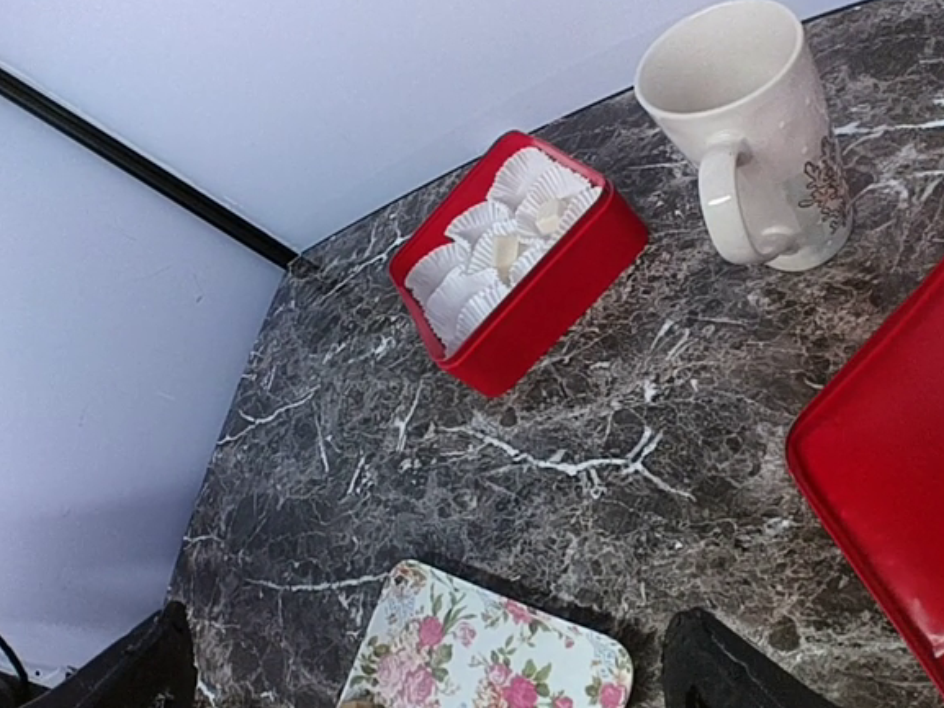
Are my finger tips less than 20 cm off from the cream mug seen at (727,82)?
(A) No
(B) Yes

(A)

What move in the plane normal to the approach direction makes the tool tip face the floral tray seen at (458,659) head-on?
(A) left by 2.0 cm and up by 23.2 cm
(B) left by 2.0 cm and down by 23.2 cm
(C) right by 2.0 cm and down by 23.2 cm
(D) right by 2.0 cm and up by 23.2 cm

(C)

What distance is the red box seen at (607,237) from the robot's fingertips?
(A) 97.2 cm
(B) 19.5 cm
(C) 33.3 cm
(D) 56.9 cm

(C)

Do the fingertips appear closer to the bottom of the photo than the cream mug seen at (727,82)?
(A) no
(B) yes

(B)

